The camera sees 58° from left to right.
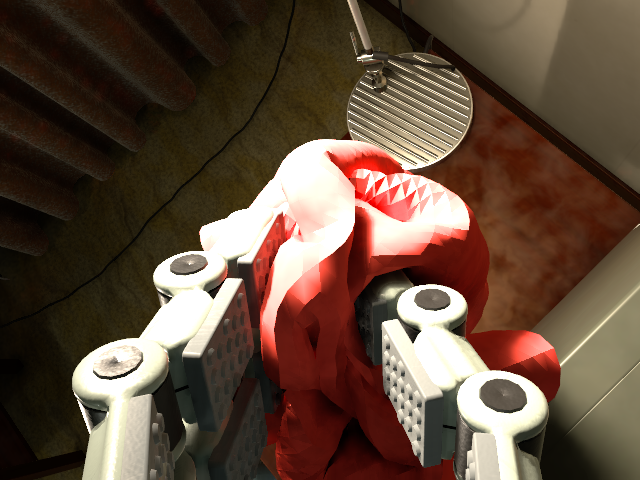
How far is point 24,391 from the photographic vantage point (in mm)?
1771

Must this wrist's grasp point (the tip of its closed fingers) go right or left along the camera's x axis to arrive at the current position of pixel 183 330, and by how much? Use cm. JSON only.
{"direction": "left", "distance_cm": 2.3}

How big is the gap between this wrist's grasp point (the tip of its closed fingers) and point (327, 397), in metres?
0.027

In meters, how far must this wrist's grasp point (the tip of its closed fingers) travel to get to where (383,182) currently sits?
0.036

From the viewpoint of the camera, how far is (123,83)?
5.544 feet

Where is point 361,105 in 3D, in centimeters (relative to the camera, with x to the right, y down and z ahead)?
(6.2, -20.1, 85.5)

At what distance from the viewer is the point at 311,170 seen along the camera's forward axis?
0.136 metres

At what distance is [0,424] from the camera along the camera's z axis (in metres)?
1.567

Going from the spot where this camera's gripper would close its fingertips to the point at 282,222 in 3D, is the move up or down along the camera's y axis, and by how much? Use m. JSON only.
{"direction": "up", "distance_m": 0.018}

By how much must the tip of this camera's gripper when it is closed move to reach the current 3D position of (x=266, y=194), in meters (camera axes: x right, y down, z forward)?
(-0.014, -0.027, 0.017)

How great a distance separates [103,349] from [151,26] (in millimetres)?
1700

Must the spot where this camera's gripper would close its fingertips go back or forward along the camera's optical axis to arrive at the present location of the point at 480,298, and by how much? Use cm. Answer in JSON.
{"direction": "forward", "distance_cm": 8.3}

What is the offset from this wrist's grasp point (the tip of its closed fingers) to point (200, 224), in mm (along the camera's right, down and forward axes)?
(-364, -61, 1600)

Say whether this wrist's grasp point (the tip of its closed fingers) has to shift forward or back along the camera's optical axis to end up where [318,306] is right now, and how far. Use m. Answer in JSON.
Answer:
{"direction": "back", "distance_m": 0.028}

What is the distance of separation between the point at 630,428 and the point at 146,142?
5.824 feet

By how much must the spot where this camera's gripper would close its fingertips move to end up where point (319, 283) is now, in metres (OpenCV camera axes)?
(0.001, -0.005, -0.028)

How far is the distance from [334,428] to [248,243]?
5.2cm

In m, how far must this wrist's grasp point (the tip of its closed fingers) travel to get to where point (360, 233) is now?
0.022

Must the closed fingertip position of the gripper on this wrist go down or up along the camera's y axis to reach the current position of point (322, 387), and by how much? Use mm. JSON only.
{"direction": "down", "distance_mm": 22}

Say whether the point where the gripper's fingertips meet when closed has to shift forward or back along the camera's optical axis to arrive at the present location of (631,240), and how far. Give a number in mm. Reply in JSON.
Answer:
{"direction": "forward", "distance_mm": 439}
